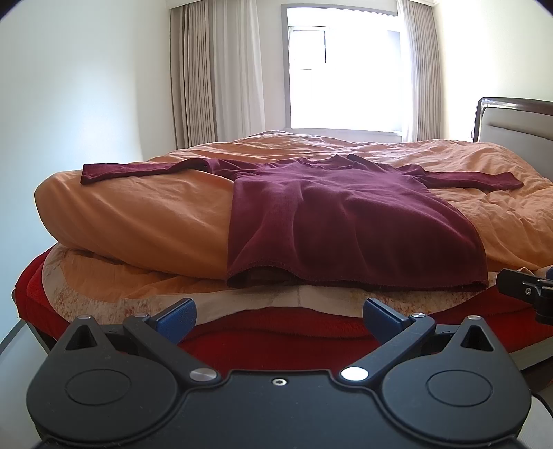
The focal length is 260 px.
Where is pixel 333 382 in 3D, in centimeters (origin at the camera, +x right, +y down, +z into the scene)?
(1.4, 3.7, 5.9)

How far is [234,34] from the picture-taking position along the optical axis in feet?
7.550

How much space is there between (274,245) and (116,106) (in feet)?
7.447

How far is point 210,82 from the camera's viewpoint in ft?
8.430

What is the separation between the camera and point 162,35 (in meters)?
2.090

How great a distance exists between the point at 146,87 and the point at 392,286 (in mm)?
2820

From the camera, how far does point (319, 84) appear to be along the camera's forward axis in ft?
9.706

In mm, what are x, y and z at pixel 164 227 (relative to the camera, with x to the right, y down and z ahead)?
(-176, -19, 373)

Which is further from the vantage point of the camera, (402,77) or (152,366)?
(402,77)

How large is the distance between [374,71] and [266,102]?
163.4 cm

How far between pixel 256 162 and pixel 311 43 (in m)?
3.252

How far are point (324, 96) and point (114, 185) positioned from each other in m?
3.265

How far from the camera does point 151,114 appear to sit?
89.71 inches

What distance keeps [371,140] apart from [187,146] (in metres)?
2.259

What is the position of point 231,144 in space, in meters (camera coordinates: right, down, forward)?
(-0.177, -0.356, 0.915)

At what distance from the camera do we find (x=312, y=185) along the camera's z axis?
442 millimetres

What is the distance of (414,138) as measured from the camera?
2.599m

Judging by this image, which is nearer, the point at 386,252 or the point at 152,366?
the point at 152,366

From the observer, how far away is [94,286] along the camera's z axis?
367 millimetres

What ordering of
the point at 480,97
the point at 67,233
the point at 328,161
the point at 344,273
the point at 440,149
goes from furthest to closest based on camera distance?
the point at 480,97, the point at 440,149, the point at 328,161, the point at 67,233, the point at 344,273

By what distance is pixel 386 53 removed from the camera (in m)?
2.701

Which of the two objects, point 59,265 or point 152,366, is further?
point 59,265

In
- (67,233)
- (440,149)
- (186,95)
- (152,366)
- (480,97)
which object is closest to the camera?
(152,366)
